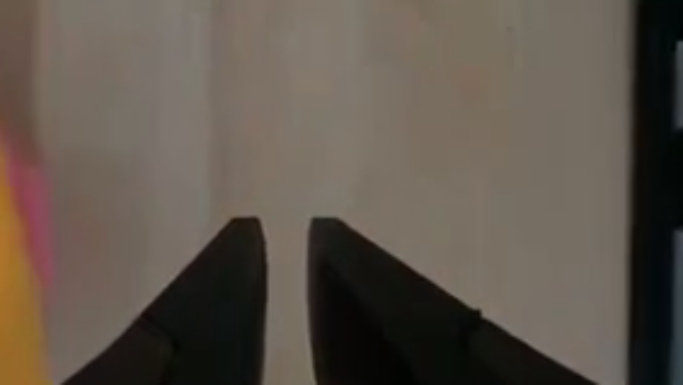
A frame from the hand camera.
**Question:** I need to know which of the surface at (640,180) and the surface at (287,240) is farther from the camera. Use a full sentence.
**Answer:** Depth comparison of the surface at (640,180) and the surface at (287,240): the farther is the surface at (640,180).

**Question:** Say whether the surface at (492,289) is located less than 0.59 m from the camera that shot this.
**Answer:** yes

**Question:** What's the as-the-crow-flies distance from the surface at (20,161) to the surface at (422,3)? Report lengths in m. Use a full sentence.
**Answer:** Measured point to point, the surface at (20,161) and the surface at (422,3) are 0.125 m apart.

**Question:** Along the viewing direction, how far away is the surface at (20,161)? Report lengths in m. Use a full sentence.
**Answer:** Looking through the camera, the surface at (20,161) is about 0.182 m away.

**Question:** Give me the depth of the surface at (422,3). Report lengths in m. Use a full sentence.
**Answer:** The picture puts the surface at (422,3) at a depth of 0.236 m.

**Question:** Give the depth of the surface at (98,226) relative to the camera. Report lengths in m. Use a full sentence.
**Answer:** The distance from the camera to the surface at (98,226) is 0.195 m.

**Question:** I need the actual distance from the surface at (640,180) to the surface at (287,240), not the on-screen one. Report lengths in m. Use a full sentence.
**Answer:** A straight line from the surface at (640,180) to the surface at (287,240) would be 0.132 m long.

